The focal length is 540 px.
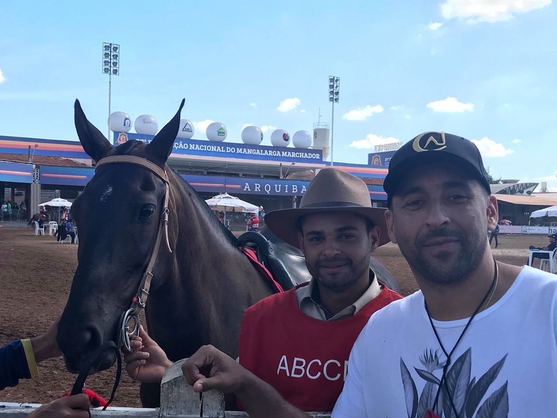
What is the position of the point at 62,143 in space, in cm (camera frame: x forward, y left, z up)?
(4164, 1686, 508)

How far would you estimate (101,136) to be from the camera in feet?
8.41

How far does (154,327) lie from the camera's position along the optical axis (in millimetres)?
2566

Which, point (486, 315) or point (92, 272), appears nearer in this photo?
point (486, 315)

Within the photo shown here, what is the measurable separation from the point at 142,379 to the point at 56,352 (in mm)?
349

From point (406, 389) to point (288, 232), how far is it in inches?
54.5

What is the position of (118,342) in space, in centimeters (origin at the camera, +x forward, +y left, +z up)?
(190, 58, -48)

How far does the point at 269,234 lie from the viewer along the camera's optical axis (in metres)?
6.04

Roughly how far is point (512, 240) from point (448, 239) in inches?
1494

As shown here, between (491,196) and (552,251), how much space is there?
52.6ft

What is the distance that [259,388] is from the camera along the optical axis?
150cm

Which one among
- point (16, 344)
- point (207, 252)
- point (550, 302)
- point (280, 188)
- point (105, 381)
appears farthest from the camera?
point (280, 188)

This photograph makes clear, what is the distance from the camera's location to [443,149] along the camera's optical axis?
1.54 meters

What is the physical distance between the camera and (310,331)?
1.86 metres

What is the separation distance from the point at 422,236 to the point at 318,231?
0.58 m

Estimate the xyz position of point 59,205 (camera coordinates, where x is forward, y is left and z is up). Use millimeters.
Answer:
(28627, 11799, 176)

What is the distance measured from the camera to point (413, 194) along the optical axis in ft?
5.25

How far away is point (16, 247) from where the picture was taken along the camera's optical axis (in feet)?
65.2

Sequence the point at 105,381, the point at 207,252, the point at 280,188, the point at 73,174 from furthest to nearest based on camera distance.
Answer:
the point at 280,188 → the point at 73,174 → the point at 105,381 → the point at 207,252

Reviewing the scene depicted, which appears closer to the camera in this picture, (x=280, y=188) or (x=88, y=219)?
(x=88, y=219)

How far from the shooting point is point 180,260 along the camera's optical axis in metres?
2.57

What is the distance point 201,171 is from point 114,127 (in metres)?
9.46
